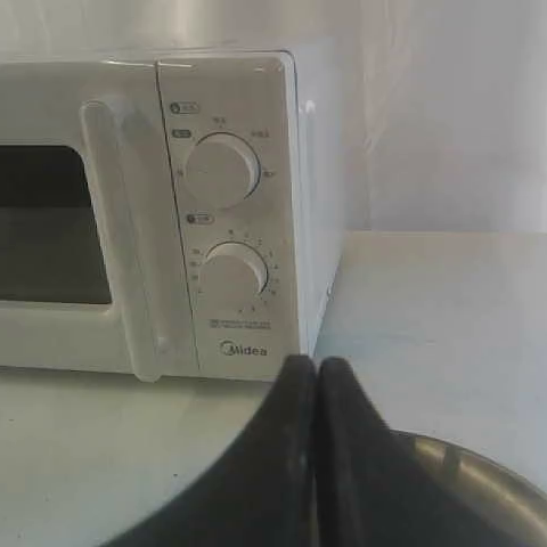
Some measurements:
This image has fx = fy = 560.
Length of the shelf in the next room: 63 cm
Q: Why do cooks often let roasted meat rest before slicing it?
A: Resting helps the meat keep more of its juices when it is cut.
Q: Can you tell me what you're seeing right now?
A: A white microwave with two round dials stands on a pale surface, with a round brownish metallic rim partly hidden behind my dark gripper fingers.
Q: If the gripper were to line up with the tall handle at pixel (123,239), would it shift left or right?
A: left
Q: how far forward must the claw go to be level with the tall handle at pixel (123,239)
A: 25.0 cm
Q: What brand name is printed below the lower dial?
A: Midea
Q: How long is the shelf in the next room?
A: 63 cm
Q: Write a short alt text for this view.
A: A white microwave on a light countertop, seen past dark gripper fingers.
